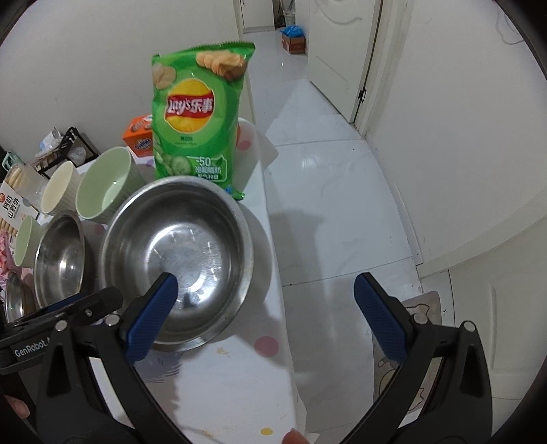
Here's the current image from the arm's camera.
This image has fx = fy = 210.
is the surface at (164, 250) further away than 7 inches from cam yes
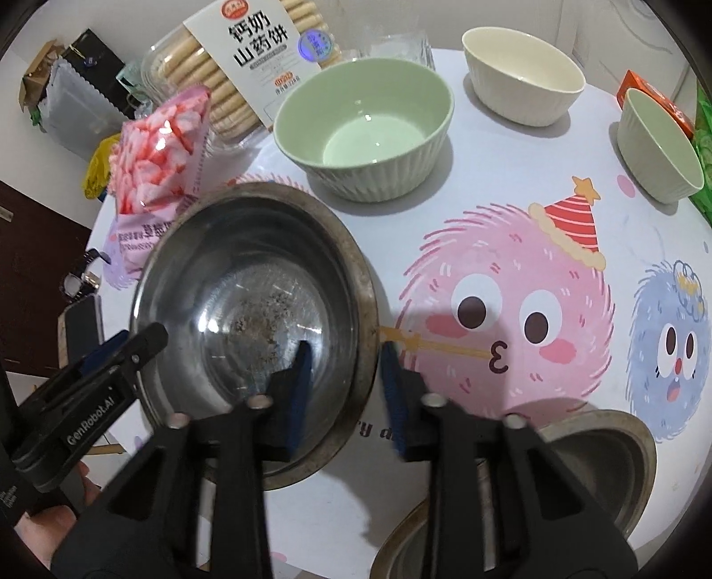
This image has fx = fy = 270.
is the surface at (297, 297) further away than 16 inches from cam no
